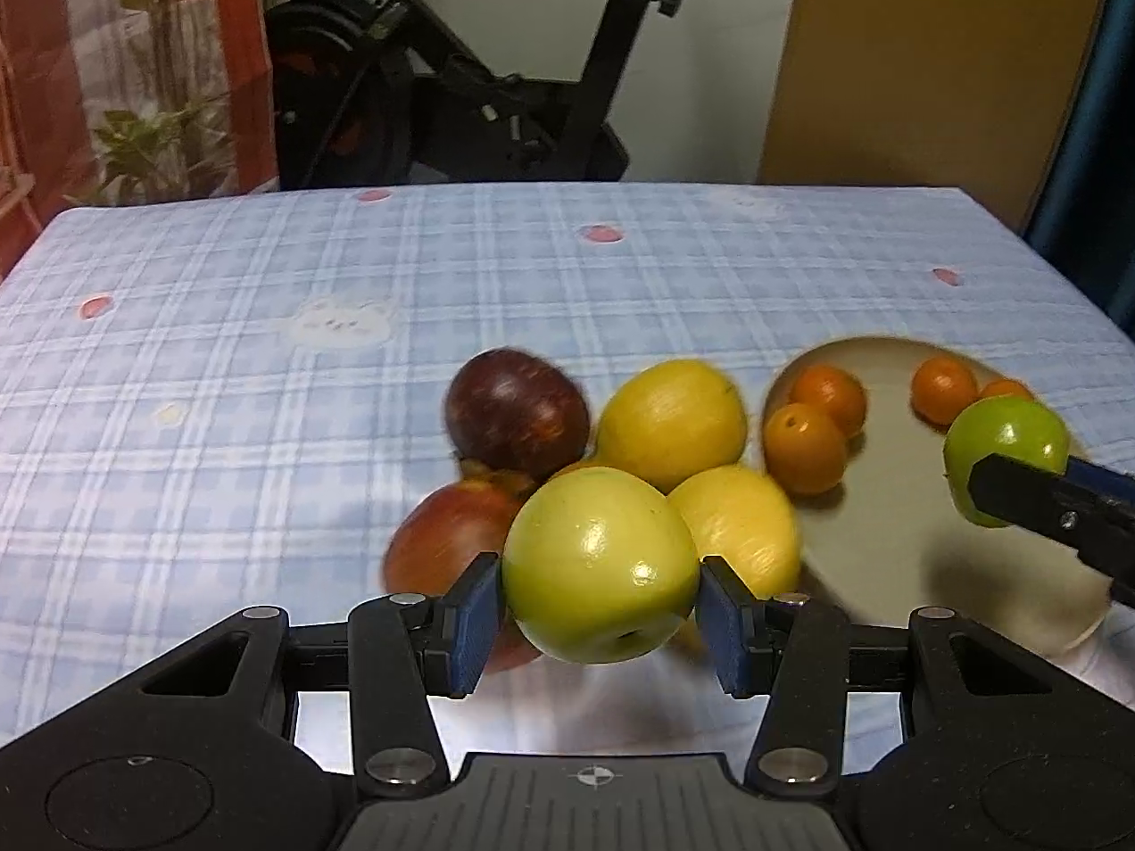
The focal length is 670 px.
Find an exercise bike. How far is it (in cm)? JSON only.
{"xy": [377, 92], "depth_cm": 107.6}
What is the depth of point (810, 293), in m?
0.422
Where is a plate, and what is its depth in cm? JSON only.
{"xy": [888, 547], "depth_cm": 27.2}
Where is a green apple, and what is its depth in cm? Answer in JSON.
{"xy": [600, 558], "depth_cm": 13.3}
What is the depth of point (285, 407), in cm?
30.7
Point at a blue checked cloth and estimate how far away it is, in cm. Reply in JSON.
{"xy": [185, 422], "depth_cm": 29.3}
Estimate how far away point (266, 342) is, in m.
0.341
